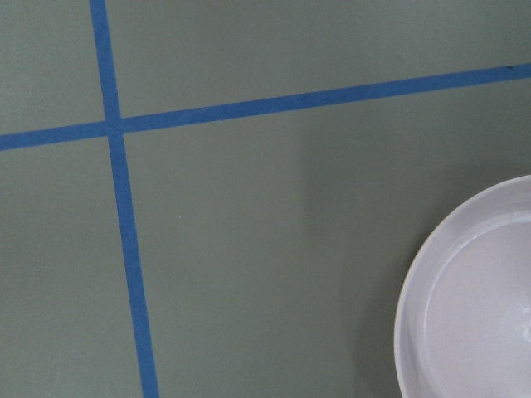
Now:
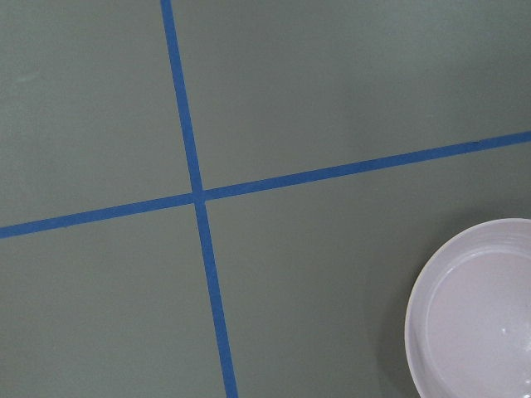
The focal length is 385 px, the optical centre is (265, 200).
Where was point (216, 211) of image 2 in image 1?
[139, 149]
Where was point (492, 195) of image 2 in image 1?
[528, 142]
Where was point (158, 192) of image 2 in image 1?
[58, 119]
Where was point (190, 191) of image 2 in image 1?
[103, 118]
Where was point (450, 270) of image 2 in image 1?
[462, 244]
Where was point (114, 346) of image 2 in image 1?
out of view
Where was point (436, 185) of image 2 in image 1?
[450, 125]
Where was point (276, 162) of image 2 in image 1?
[227, 83]
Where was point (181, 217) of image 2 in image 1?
[88, 155]
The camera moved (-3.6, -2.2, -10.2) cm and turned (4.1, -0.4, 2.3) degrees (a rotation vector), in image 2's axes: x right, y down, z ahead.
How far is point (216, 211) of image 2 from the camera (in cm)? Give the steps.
Same point in image 1: (139, 149)
Lens distortion: small
Without the rotation = (139, 149) rotated by (-4.1, 0.4, -2.3) degrees = (141, 182)
Disparity in x = 141 - 216 = -75 px
Pixels from centre = 141 - 265 = -124 px
Depth = (focal length * move right - pixels from centre * move ahead) / disparity = (385 * (-3.6) - (-124) * (-10.2)) / (-75) = (-1386 - 1264.8) / (-75) = -2650.8 / (-75) = 35.3 cm
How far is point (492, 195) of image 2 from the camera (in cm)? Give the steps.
Same point in image 1: (528, 142)
Lens distortion: small
Without the rotation = (528, 142) rotated by (-4.1, 0.4, -2.3) degrees = (528, 159)
Disparity in x = 528 - 492 = 36 px
Pixels from centre = 528 - 265 = 263 px
Depth = (focal length * move right - pixels from centre * move ahead) / disparity = (385 * (-3.6) - 263 * (-10.2)) / 36 = (-1386 - (-2682.6)) / 36 = 1296.6 / 36 = 36.0 cm
